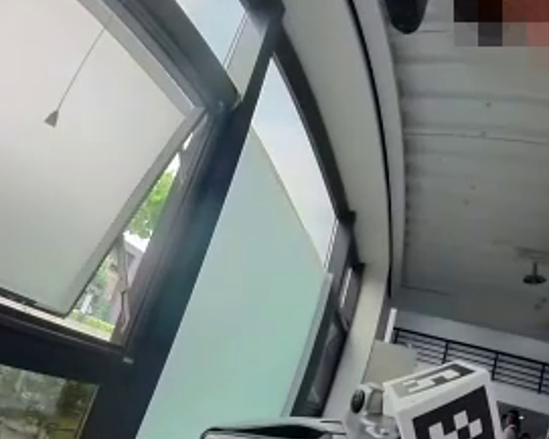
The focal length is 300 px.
**Camera-to-spot at (240, 300) range? (Unit: inches) Leave out the unit.**
48.2

**how far is the spot at (173, 106) from the spot at (177, 306) in real life
(Unit: inches) Leave out the unit.**
23.7

**What distance separates the spot at (35, 371) from the spot at (323, 435)? (Unit: inches) Leave out the unit.**
19.3

